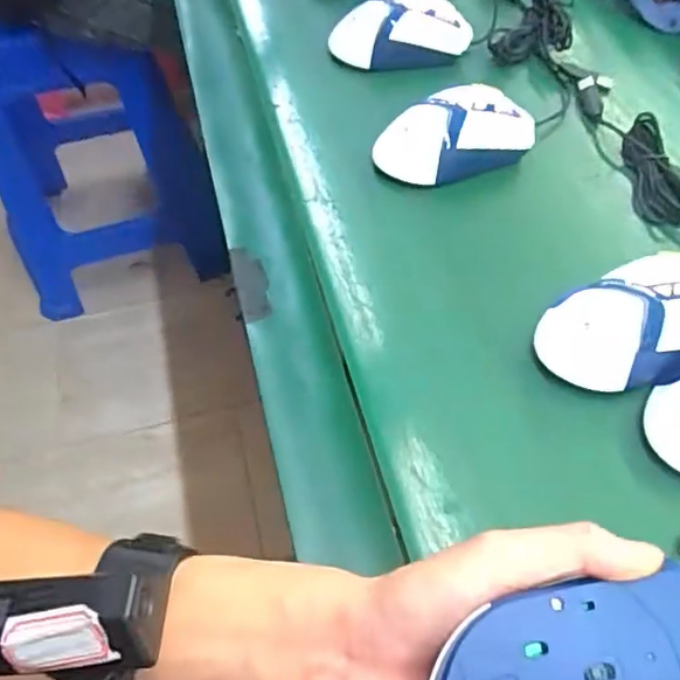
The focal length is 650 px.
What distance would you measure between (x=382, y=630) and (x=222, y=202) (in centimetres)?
31.5

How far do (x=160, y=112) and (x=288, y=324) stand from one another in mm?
1101

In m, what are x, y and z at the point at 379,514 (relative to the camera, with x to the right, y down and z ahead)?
(0.020, 0.088, 0.332)

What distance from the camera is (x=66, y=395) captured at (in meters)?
1.35

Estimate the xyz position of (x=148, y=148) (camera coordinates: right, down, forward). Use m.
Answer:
(-0.423, -0.423, 1.438)

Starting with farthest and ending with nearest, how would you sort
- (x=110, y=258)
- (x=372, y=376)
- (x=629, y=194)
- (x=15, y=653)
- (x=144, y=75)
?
(x=110, y=258) > (x=144, y=75) > (x=629, y=194) > (x=372, y=376) > (x=15, y=653)

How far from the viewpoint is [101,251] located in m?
1.41

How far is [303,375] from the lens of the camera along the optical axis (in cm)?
38.0

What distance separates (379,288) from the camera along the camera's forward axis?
444 mm

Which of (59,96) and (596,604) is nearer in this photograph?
(596,604)

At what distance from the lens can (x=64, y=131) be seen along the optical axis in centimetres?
166.7

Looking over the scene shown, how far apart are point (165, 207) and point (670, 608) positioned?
1468mm

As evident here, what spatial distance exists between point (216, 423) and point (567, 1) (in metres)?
0.92

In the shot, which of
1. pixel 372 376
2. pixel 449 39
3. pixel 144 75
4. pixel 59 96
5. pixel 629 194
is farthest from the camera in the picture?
pixel 59 96

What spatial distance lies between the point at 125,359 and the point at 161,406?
0.493ft

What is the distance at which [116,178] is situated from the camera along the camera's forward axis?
1655mm

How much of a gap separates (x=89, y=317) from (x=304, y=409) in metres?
1.20

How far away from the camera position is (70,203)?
5.729 feet

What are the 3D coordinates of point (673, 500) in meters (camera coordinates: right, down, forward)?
(0.182, 0.088, 0.356)

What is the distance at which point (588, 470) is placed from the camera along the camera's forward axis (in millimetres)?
379

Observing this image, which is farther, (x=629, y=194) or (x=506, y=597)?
(x=629, y=194)

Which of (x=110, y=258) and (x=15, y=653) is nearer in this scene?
(x=15, y=653)

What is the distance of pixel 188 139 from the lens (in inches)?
55.10
